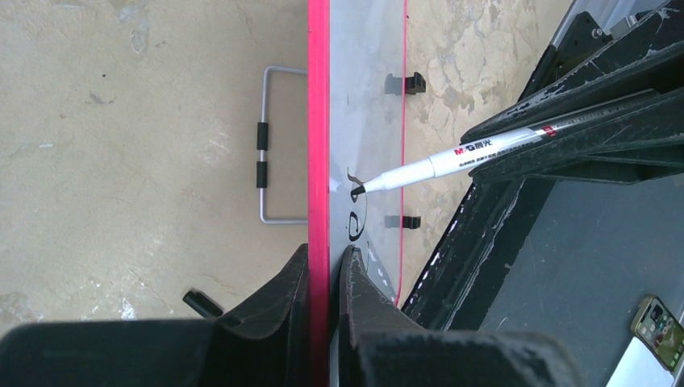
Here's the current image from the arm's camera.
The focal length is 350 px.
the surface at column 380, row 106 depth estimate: 8 inches
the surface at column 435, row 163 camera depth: 6 inches
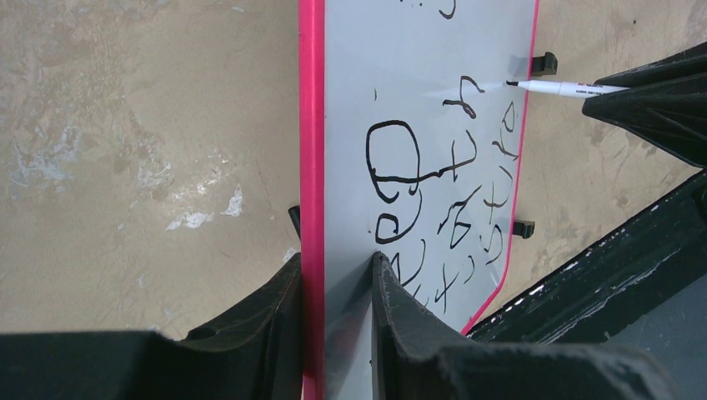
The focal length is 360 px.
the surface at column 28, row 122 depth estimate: 11 inches
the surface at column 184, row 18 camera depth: 11 inches
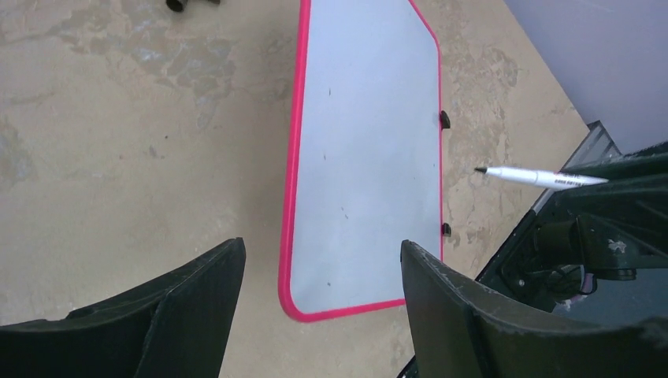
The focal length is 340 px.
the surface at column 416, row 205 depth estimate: 15 inches
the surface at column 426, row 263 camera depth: 5 inches
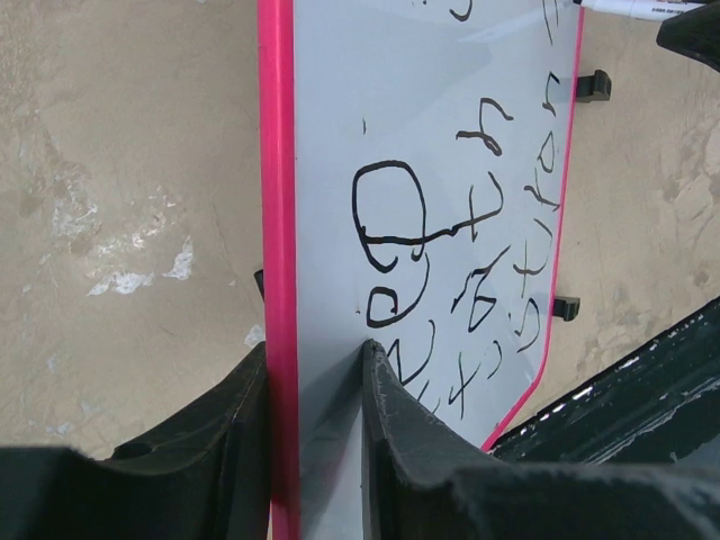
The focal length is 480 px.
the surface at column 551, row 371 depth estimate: 15 inches
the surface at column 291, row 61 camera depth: 4 inches
